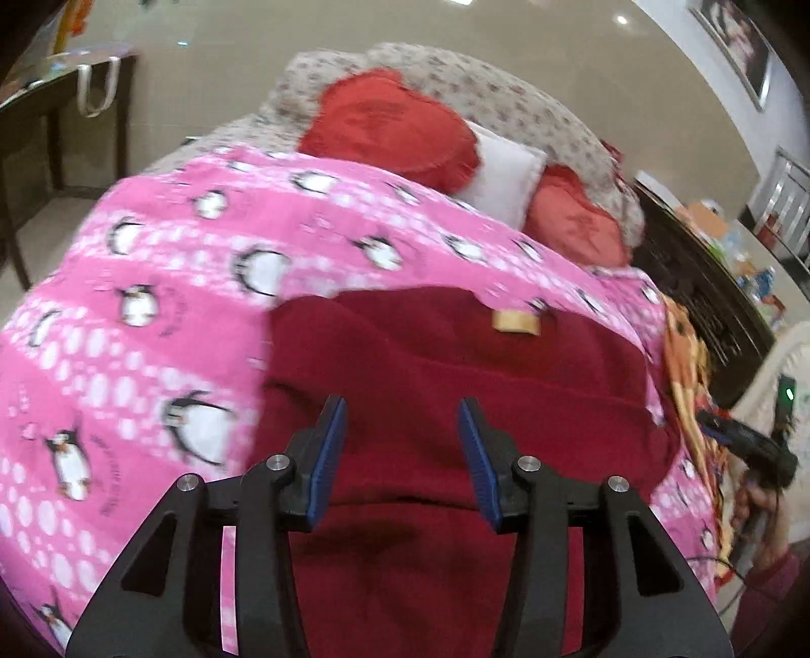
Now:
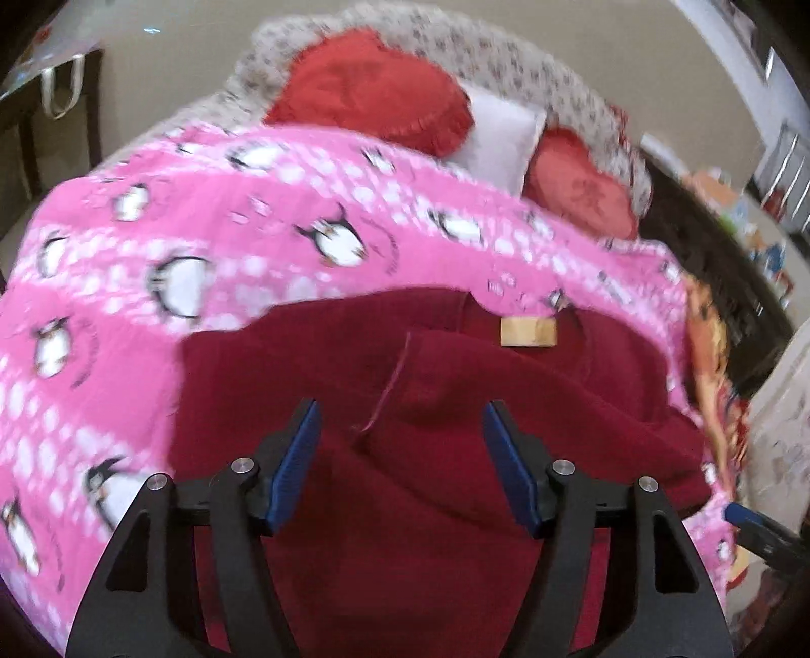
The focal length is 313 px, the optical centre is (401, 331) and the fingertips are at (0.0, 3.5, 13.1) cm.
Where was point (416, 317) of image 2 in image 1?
[438, 305]
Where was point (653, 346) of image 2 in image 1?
[624, 346]
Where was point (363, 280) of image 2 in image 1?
[401, 280]
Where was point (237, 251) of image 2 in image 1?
[307, 251]
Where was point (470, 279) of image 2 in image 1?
[474, 284]
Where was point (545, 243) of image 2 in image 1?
[535, 264]
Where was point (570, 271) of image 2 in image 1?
[553, 285]
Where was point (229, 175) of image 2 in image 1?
[295, 194]
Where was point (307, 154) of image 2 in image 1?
[353, 186]
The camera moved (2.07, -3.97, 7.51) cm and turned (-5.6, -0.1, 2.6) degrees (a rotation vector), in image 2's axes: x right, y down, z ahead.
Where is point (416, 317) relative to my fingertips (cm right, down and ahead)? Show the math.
In image 1: (438, 305)
Lens distortion: small
With the camera's turn undone = (438, 305) rotated by (5.6, 0.1, -2.6) degrees = (437, 272)
Shift in y = 272 − 317 = -45 px
Pixels from centre = 272 − 331 = -59 px
Depth = (focal length × move down − pixels from centre × move ahead) ÷ shift = (313 × (-3.97) − (-59) × 7.51) ÷ (-45) = (-1242.61 − (-443.09)) ÷ (-45) = -799.52 ÷ (-45) = 17.8 cm
Right of the camera = (x − centre x) × depth ÷ focal length = (416 − 401) × 17.8 ÷ 313 = 0.9 cm
Down from the camera = (y − centre y) × depth ÷ focal length = (317 − 331) × 17.8 ÷ 313 = -0.8 cm
From the fingertips = (right, down, depth) − fingertips = (0.9, -0.8, 17.8) − (0.0, 3.5, 13.1) = (0.9, -4.3, 4.7) cm
Between the fingers? no
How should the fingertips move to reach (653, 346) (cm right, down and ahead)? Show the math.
In image 1: (624, 346)
Lens distortion: too large to triangulate
Depth by eye ≈ 20.0 cm
Right of the camera ≈ 21.3 cm
Down from the camera ≈ 1.3 cm
From the fingertips = (right, down, depth) − fingertips = (21.3, 1.3, 20.0) − (0.0, 3.5, 13.1) = (21.3, -2.2, 6.9) cm
Between the fingers? no
